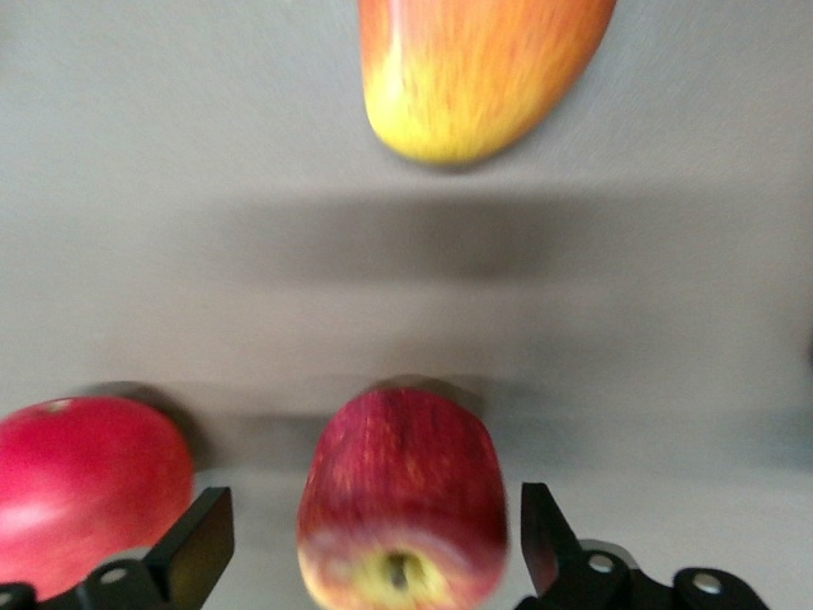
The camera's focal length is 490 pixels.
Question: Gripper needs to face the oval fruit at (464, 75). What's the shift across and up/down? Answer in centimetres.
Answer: right 2.2 centimetres; up 11.7 centimetres

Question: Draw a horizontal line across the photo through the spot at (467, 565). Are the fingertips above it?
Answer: yes

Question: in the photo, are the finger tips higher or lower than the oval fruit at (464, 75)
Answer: lower

